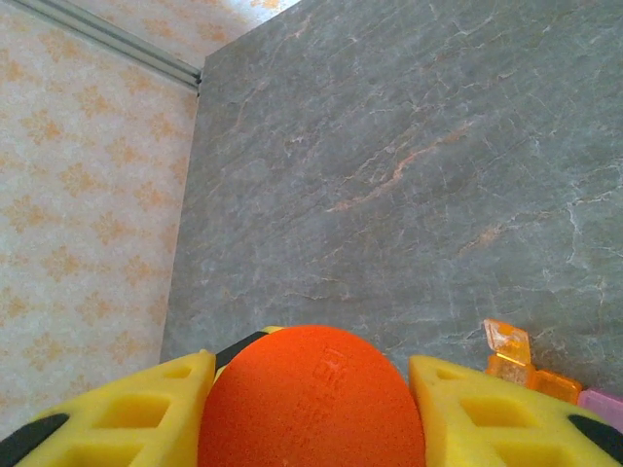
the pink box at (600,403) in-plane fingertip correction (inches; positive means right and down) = (6.9, 5.0)
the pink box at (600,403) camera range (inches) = 9.2
